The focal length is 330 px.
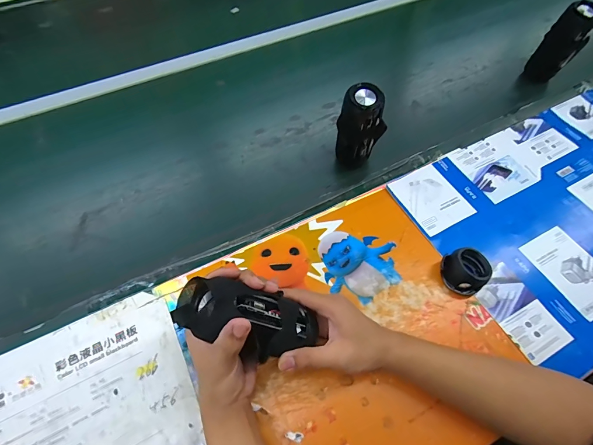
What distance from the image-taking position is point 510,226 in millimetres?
539

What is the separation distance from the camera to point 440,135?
79.3cm

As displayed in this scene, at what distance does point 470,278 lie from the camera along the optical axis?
0.47 m

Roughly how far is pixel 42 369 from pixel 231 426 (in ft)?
0.93

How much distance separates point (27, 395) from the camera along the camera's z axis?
1.368 feet

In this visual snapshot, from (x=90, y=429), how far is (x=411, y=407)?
39.5cm

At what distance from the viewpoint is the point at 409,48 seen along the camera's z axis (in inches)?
41.82

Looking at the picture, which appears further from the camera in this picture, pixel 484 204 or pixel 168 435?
pixel 484 204

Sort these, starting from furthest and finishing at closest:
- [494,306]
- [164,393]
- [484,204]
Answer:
1. [484,204]
2. [494,306]
3. [164,393]

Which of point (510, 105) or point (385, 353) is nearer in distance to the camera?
point (385, 353)

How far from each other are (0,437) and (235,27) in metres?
1.26

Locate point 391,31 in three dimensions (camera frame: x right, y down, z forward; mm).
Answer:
(311, -626, 1066)

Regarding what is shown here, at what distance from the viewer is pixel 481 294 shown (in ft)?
1.57

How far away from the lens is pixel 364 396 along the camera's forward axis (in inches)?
16.33

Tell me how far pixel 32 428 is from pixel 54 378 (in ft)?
0.19

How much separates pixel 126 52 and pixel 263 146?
91.5 cm

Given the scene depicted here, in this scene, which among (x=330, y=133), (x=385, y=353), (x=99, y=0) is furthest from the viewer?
(x=99, y=0)

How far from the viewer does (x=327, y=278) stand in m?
0.49

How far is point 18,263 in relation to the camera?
0.53 m

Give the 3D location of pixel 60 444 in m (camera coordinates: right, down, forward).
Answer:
(-0.283, 0.266, 0.390)

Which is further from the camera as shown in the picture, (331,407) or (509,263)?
(509,263)

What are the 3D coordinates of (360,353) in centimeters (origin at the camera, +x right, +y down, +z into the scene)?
(7.3, 15.0, 37.2)

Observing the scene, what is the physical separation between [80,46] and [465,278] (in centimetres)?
138.6
